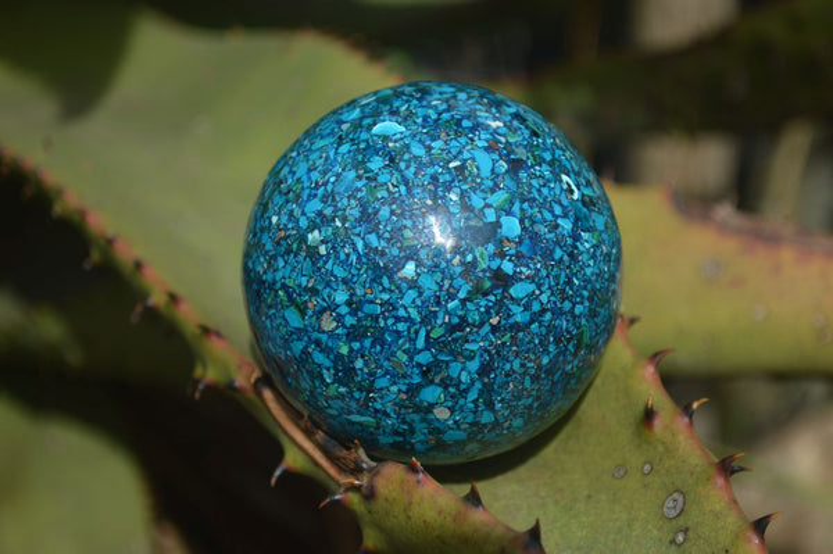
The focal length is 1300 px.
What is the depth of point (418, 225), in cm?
20.1
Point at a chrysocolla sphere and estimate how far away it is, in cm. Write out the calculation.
Pixel: (432, 274)
Edges: (385, 90), (479, 457)
Span in pixels = √((479 - 385)² + (457 - 90)²) = 379 px
True span ≈ 6.0 cm
Depth = focal length × true span / span in pixels = 1300 × 6.0 / 379 = 20.6 cm
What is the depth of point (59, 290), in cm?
29.9
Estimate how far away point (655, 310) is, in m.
0.274
